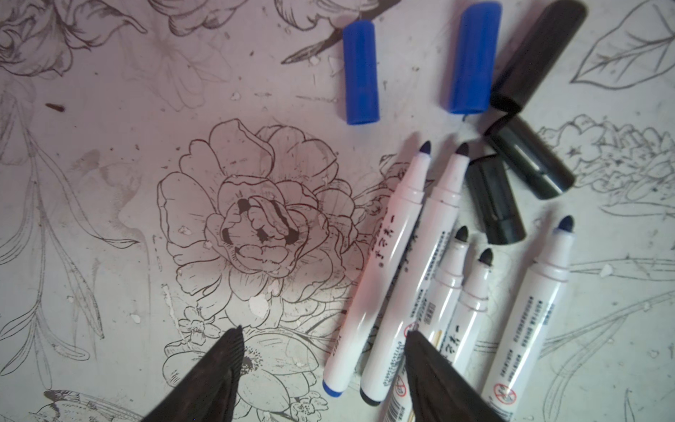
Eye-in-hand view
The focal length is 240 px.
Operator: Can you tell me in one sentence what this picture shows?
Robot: Seen from above, several uncapped white markers and their separate blue and black caps lie on a pale floral-patterned surface, with two dark gripper fingers reaching in from the bottom.
Operator: does the floral tabletop at (103, 182) exceed 30 cm in distance from the camera
Robot: No.
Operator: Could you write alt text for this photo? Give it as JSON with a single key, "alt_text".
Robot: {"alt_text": "Uncapped white markers and loose blue and black caps on a pale surface with a line-drawn flower pattern, with dark gripper fingers at the bottom edge."}
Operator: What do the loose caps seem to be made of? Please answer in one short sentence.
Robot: They seem to be made of plastic.
